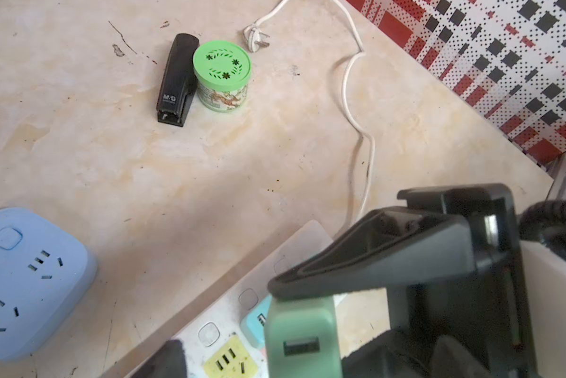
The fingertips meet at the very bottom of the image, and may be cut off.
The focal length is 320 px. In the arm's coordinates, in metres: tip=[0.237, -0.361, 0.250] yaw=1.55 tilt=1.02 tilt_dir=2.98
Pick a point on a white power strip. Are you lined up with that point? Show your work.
White power strip: pixel (227, 367)
Spot straight below the gripper: (295, 363)
Offset right in the picture ≈ -0.019 m
Offset up in the picture ≈ 0.005 m
Picture right, in the arm's axes = (cos(yaw), sin(yaw)) = (cos(1.55), sin(1.55)) = (0.021, 1.000)
Picture up, in the arm's axes = (-sin(yaw), cos(yaw)) = (-1.000, 0.021)
Move = offset right × picture right + offset up × picture up = -0.019 × (0.021, 1.000) + 0.005 × (-1.000, 0.021) = (-0.005, -0.019) m
Goal = tip + move = (0.237, -0.361) + (-0.005, -0.019) = (0.232, -0.380) m
Length of the move = √((-0.005)² + (-0.019)²) = 0.01965 m
Lined up (within 0.02 m)? 0.01965 < 0.02, so yes
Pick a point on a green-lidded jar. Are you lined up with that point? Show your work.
Green-lidded jar: pixel (222, 73)
Spot straight below the gripper: (295, 363)
Offset right in the picture ≈ -0.060 m
Offset up in the picture ≈ 0.288 m
Picture right, in the arm's axes = (cos(yaw), sin(yaw)) = (cos(1.55), sin(1.55)) = (0.021, 1.000)
Picture up, in the arm's axes = (-sin(yaw), cos(yaw)) = (-1.000, 0.021)
Move = offset right × picture right + offset up × picture up = -0.060 × (0.021, 1.000) + 0.288 × (-1.000, 0.021) = (-0.289, -0.054) m
Goal = tip + move = (0.237, -0.361) + (-0.289, -0.054) = (-0.052, -0.415) m
Length of the move = √((-0.289)² + (-0.054)²) = 0.294 m
Lined up (within 0.02 m)? 0.294 ≥ 0.02, so no
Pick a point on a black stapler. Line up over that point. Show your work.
Black stapler: pixel (175, 79)
Spot straight below the gripper: (295, 363)
Offset right in the picture ≈ -0.112 m
Offset up in the picture ≈ 0.275 m
Picture right, in the arm's axes = (cos(yaw), sin(yaw)) = (cos(1.55), sin(1.55)) = (0.021, 1.000)
Picture up, in the arm's axes = (-sin(yaw), cos(yaw)) = (-1.000, 0.021)
Move = offset right × picture right + offset up × picture up = -0.112 × (0.021, 1.000) + 0.275 × (-1.000, 0.021) = (-0.277, -0.106) m
Goal = tip + move = (0.237, -0.361) + (-0.277, -0.106) = (-0.040, -0.467) m
Length of the move = √((-0.277)² + (-0.106)²) = 0.297 m
Already lined up (within 0.02 m)? 0.297 ≥ 0.02, so no
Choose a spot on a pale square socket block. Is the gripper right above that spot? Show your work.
Pale square socket block: pixel (1, 283)
Spot straight below the gripper: (295, 363)
Offset right in the picture ≈ -0.202 m
Offset up in the picture ≈ 0.059 m
Picture right, in the arm's axes = (cos(yaw), sin(yaw)) = (cos(1.55), sin(1.55)) = (0.021, 1.000)
Picture up, in the arm's axes = (-sin(yaw), cos(yaw)) = (-1.000, 0.021)
Move = offset right × picture right + offset up × picture up = -0.202 × (0.021, 1.000) + 0.059 × (-1.000, 0.021) = (-0.063, -0.201) m
Goal = tip + move = (0.237, -0.361) + (-0.063, -0.201) = (0.174, -0.562) m
Length of the move = √((-0.063)² + (-0.201)²) = 0.211 m
Lined up (within 0.02 m)? 0.211 ≥ 0.02, so no
